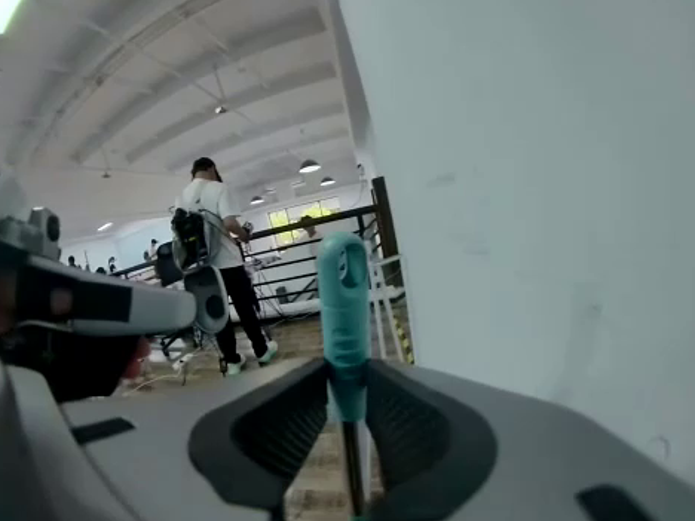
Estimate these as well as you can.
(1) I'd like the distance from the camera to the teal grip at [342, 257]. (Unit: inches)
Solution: 3.9 inches.
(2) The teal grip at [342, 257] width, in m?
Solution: It's about 0.022 metres across.
